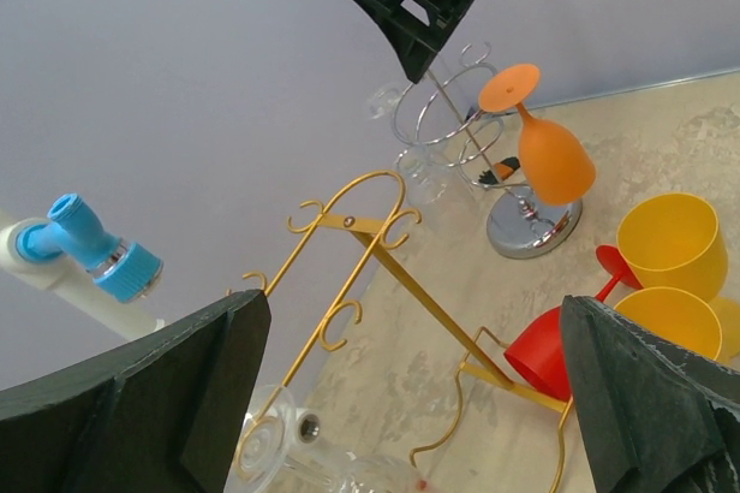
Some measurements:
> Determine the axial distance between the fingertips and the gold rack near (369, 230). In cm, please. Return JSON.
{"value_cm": 16.1}
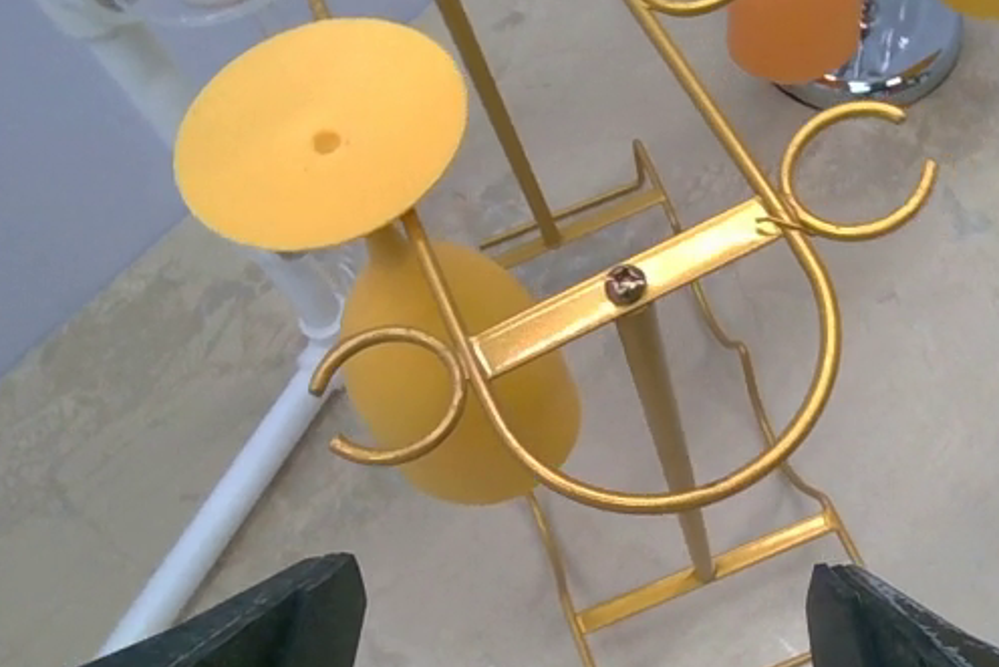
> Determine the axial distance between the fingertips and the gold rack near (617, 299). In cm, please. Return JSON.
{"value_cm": 7.0}
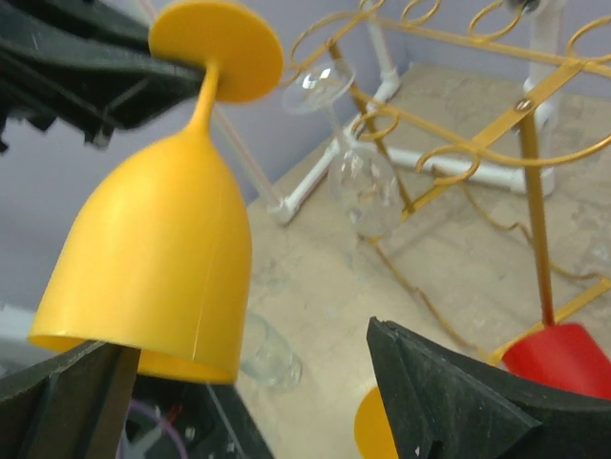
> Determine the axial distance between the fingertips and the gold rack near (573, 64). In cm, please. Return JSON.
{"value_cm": 15.6}
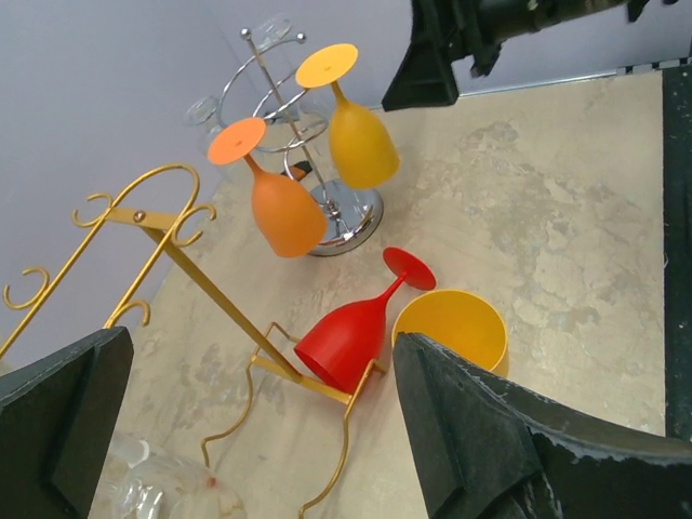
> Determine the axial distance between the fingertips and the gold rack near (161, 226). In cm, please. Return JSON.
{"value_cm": 14.7}
